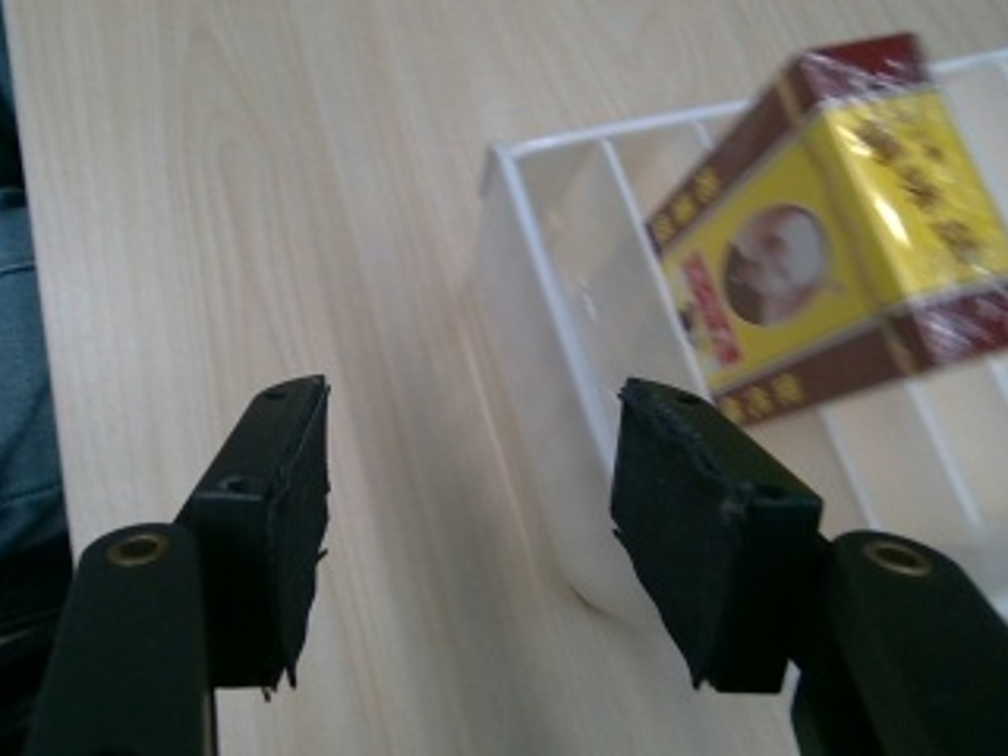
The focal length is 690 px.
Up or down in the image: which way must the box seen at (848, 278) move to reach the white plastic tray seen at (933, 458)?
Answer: down
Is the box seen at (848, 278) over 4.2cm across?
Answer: yes
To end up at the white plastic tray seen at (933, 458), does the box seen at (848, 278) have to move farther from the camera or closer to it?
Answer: farther
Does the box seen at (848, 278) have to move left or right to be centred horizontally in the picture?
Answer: left
